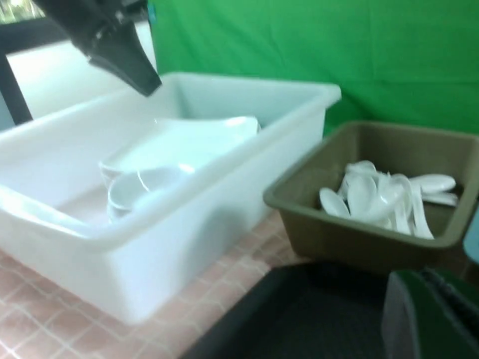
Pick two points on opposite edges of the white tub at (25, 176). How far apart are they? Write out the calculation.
Actual size ≈ 51.1 cm
Edges: (4, 251), (321, 136)
Size in pixels = sqrt((321 - 4)^2 + (251 - 136)^2) = 337 px
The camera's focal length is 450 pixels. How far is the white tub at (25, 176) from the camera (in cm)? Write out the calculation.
Depth = focal length * actual size / size in pixels = 450 * 51.1 / 337 = 68.2 cm
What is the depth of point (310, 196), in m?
0.65
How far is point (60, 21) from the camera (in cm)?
45.5
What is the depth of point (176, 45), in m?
1.01
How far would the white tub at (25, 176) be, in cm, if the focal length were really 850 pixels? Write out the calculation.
Depth = focal length * actual size / size in pixels = 850 * 51.1 / 337 = 128.9 cm
